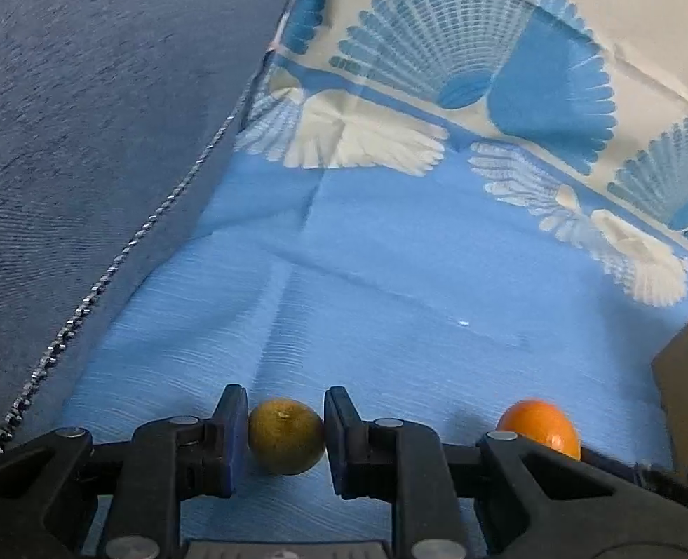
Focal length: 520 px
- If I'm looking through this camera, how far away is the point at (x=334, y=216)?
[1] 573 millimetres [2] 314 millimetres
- [2]
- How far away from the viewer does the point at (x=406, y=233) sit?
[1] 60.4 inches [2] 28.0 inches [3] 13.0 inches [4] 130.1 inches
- [3]
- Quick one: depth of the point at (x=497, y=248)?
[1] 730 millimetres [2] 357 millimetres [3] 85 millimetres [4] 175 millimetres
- [2]
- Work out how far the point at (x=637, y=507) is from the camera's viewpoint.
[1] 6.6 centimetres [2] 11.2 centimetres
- [1]
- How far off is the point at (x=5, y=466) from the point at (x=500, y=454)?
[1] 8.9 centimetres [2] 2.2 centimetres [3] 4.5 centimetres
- [1]
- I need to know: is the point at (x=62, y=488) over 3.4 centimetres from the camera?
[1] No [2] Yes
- [2]
